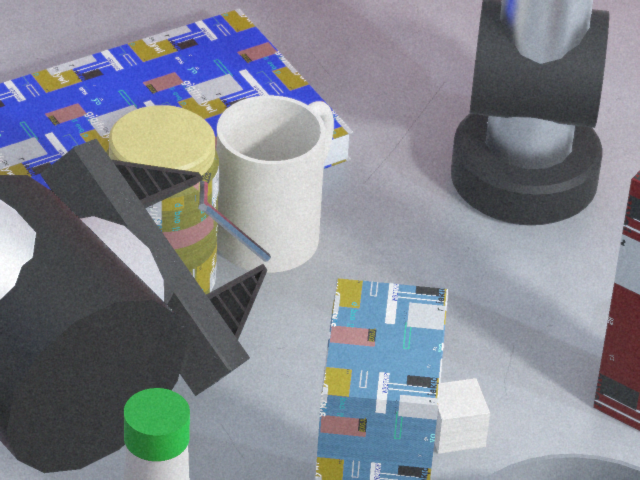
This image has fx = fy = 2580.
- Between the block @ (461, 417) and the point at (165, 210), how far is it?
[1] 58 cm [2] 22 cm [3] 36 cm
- 2
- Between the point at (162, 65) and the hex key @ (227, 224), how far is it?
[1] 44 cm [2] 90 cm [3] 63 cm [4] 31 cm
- 4
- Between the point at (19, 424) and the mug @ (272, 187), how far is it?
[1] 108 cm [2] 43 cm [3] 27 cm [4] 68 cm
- 2
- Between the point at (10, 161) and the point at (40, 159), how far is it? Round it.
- 2 cm
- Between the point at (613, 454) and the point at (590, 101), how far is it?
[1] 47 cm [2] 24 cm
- 2
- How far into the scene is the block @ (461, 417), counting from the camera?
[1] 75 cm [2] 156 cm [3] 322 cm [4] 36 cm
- 2
